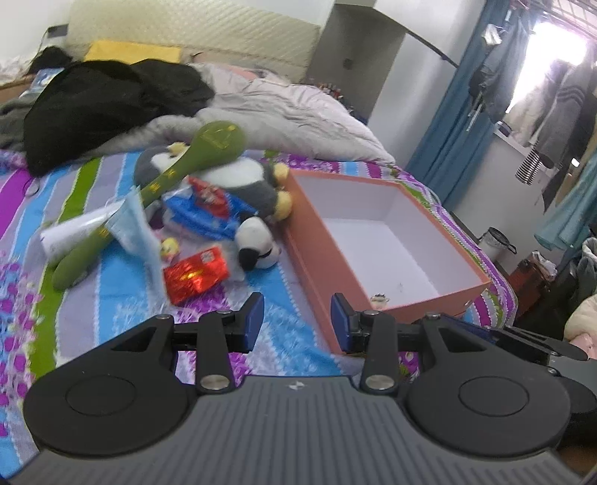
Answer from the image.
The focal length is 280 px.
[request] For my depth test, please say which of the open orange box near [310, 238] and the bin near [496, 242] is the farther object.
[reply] The bin
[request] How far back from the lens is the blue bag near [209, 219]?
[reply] Approximately 17.0 inches
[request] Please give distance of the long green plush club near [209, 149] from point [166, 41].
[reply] Approximately 61.5 inches
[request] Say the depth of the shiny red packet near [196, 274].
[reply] Approximately 14.8 inches
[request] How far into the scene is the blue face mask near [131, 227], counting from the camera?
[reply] Approximately 13.9 inches
